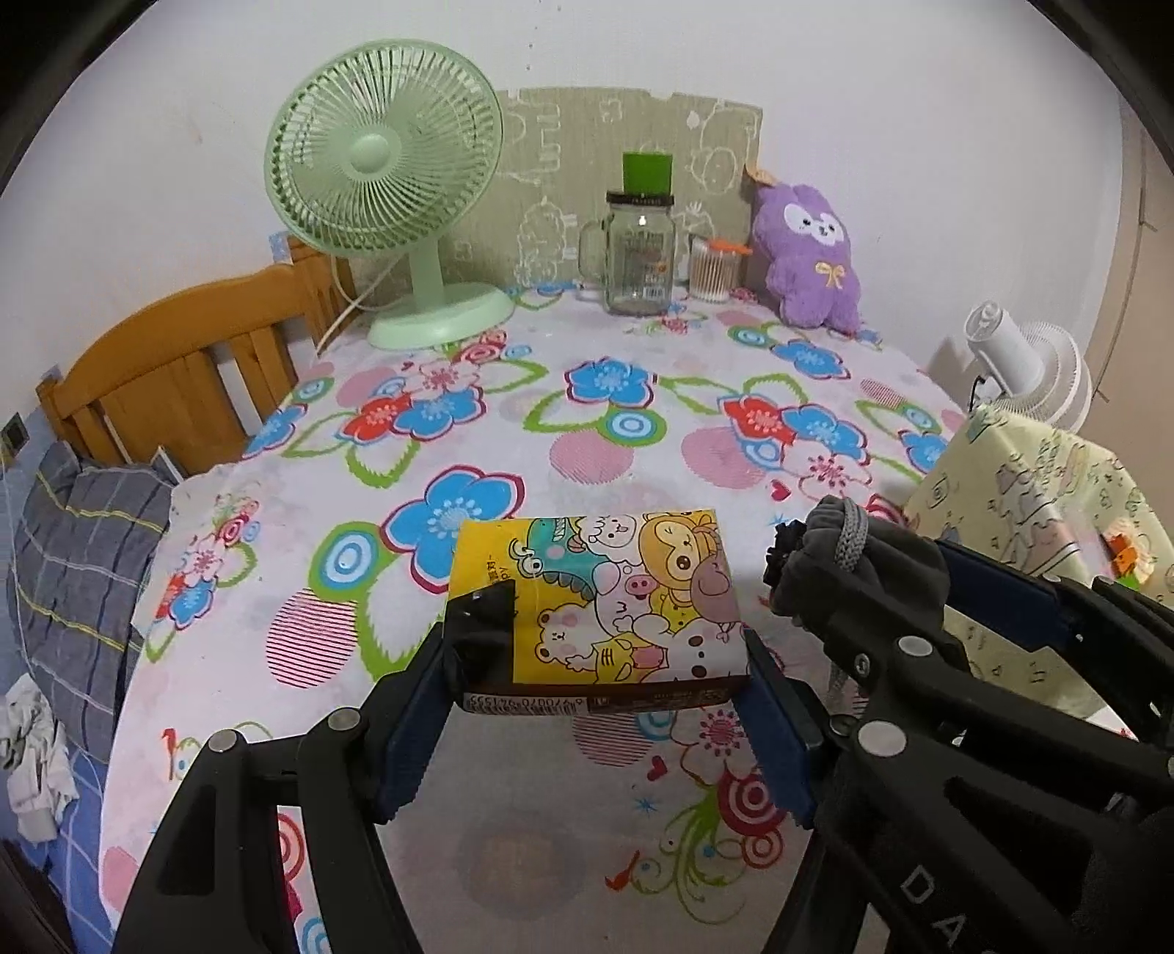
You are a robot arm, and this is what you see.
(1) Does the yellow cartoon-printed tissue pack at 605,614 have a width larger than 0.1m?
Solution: no
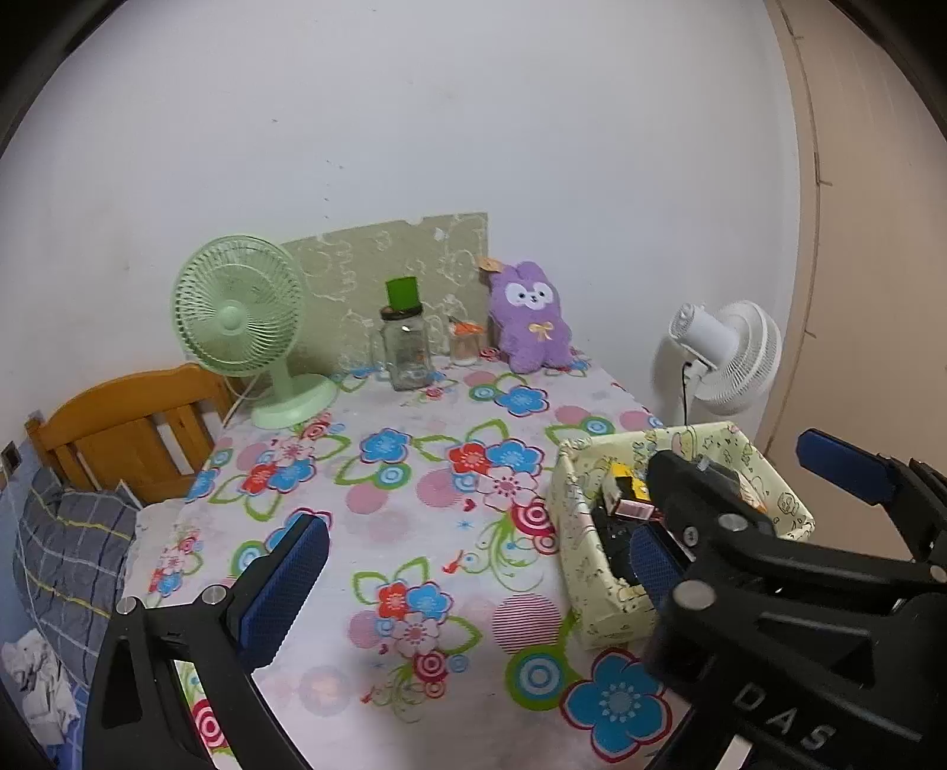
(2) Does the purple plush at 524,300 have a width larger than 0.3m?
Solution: no
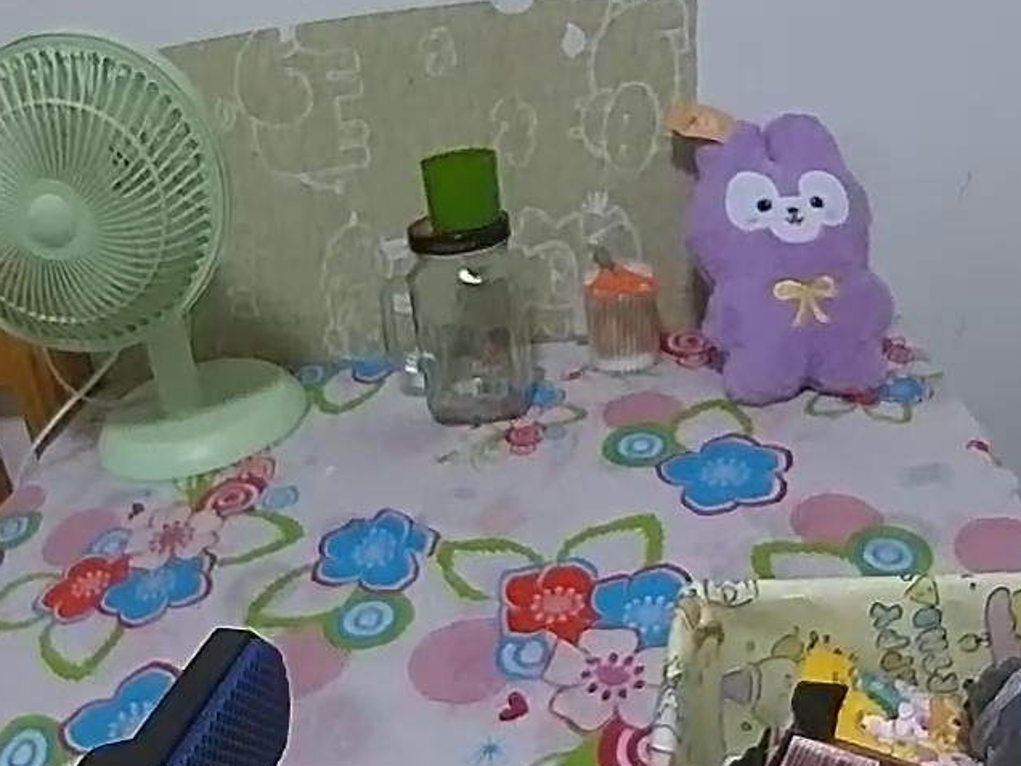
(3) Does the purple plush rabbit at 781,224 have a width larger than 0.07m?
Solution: yes
